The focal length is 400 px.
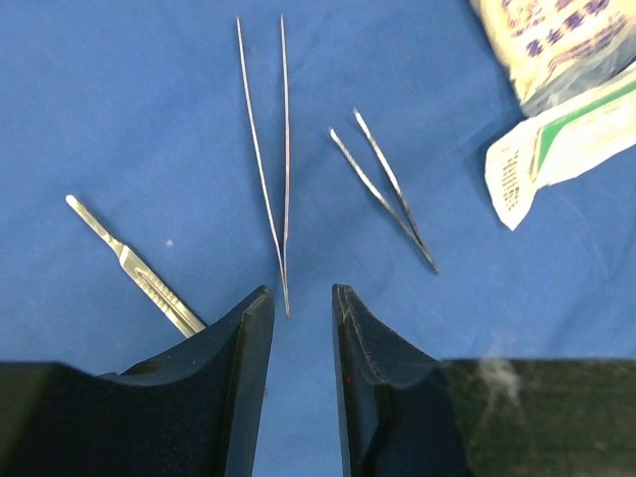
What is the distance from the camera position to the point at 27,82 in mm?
167

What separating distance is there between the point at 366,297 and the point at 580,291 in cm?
14.3

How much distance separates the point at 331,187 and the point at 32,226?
5.32 inches

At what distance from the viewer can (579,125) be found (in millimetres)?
206

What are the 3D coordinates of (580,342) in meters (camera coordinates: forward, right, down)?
(0.254, 0.170, 0.067)

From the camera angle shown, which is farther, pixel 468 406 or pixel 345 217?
pixel 345 217

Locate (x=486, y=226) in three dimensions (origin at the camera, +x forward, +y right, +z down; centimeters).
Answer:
(22.4, 9.5, -0.7)

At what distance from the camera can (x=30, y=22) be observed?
0.164 meters

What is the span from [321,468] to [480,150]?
199 millimetres

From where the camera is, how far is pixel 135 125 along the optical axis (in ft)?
0.582

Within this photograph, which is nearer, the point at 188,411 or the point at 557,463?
the point at 557,463

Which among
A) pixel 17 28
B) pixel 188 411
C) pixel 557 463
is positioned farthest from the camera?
pixel 17 28

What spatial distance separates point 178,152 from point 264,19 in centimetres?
7.2

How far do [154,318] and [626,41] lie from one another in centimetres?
26.0

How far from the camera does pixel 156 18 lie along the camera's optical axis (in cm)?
17.4

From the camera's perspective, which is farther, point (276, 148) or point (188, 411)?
point (276, 148)

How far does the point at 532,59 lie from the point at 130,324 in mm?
227

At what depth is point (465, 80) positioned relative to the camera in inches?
7.97

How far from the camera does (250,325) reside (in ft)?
0.328

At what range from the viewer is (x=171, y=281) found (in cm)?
18.8

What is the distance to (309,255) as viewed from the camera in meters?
0.202

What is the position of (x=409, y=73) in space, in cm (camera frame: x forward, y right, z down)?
(19.9, 4.6, -8.2)

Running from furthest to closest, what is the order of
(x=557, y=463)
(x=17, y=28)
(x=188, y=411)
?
(x=17, y=28), (x=188, y=411), (x=557, y=463)
